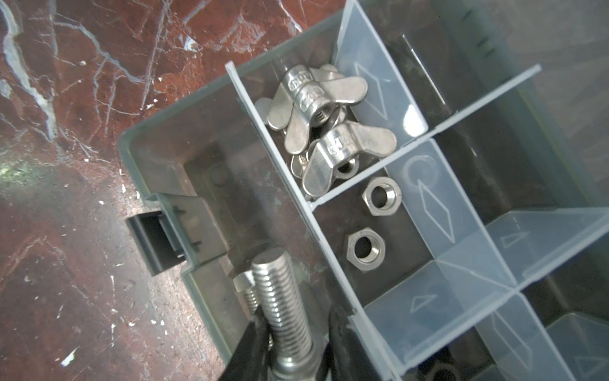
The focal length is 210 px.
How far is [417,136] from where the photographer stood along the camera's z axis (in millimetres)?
100

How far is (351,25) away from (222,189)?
119mm

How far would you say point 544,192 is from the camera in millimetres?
123

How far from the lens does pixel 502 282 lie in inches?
3.68

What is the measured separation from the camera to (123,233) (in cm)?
14.9

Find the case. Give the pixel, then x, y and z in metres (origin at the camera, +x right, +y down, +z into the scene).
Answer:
[154,151], at (-0.082, -0.022, 0.123)

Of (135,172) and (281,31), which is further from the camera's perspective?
(281,31)

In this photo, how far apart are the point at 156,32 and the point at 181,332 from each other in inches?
7.98

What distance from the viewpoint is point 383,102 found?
11.2 centimetres

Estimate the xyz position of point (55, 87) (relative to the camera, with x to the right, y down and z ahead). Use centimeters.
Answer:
(-17.6, -7.2, 15.7)

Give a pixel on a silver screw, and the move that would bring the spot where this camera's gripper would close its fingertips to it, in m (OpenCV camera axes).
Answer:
[284, 307], offset (-0.003, -0.015, -0.023)

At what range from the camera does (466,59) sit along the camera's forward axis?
127mm

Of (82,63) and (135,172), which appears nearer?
(135,172)

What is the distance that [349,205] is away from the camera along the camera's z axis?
149mm

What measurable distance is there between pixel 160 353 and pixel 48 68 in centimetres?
20.8

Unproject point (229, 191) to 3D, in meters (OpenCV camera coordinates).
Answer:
(-0.047, 0.000, 0.150)

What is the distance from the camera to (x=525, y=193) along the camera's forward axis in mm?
134

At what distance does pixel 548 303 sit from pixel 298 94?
0.210 meters

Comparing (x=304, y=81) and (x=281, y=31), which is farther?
(x=281, y=31)
